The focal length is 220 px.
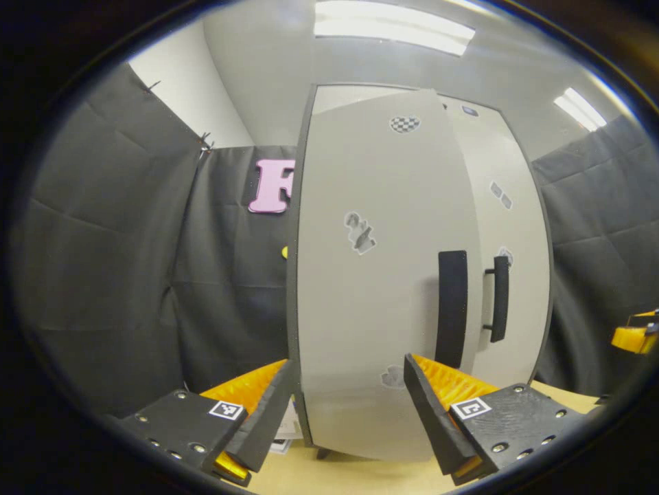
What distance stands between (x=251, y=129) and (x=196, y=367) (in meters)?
3.327

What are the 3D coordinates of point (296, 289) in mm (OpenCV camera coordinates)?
(-50, 71, 324)

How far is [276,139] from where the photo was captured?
298.3 cm

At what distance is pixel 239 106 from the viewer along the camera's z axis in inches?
86.10

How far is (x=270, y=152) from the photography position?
46.23 inches

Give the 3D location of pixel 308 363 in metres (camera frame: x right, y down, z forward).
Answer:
(-0.036, 0.203, 0.296)

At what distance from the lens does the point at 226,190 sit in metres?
1.061

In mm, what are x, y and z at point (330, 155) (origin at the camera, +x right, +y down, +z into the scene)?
(0, -186, 361)

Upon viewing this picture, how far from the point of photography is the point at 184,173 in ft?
3.127

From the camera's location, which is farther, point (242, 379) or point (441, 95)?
point (441, 95)

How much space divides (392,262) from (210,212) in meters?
1.028

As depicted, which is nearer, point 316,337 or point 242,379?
point 242,379

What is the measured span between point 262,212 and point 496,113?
1117 mm

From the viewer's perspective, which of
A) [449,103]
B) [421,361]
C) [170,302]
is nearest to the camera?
[421,361]

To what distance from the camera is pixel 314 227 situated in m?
0.338

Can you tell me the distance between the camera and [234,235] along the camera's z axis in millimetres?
1012

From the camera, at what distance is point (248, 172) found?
3.666 ft

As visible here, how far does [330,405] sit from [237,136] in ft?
10.213

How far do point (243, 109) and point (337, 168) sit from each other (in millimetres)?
3008

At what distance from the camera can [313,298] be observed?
1.036 ft

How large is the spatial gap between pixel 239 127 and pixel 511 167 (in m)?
3.098

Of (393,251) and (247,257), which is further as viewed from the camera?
(247,257)

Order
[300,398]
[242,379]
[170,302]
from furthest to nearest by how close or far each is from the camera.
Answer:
[170,302] > [300,398] > [242,379]
